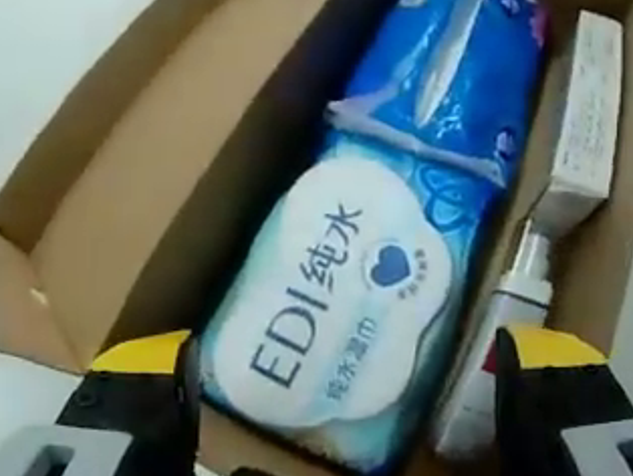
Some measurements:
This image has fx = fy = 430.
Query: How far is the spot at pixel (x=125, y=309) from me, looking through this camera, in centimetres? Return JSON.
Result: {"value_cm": 14.2}
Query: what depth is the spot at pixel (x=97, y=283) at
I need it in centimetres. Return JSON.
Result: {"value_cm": 16.0}
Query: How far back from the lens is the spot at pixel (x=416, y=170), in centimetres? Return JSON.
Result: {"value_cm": 17.9}
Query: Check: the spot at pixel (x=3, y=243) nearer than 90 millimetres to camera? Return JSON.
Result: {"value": false}
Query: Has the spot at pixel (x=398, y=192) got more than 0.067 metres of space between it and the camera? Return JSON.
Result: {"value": true}
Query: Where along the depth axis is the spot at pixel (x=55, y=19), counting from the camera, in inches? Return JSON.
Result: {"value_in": 13.7}
